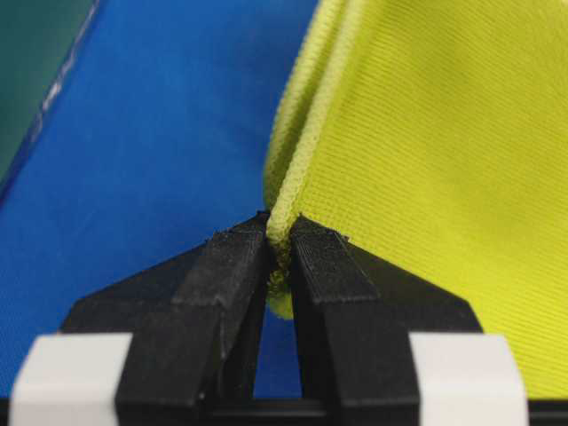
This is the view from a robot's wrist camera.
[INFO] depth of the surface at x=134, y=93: 23.2 centimetres
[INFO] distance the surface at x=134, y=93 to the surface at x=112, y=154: 2.8 centimetres
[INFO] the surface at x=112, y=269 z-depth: 20.7 centimetres
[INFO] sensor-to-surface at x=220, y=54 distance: 23.0 centimetres
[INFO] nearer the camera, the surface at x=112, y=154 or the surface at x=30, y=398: the surface at x=30, y=398
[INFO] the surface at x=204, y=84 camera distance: 22.5 centimetres
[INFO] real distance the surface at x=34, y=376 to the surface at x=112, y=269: 14.7 centimetres
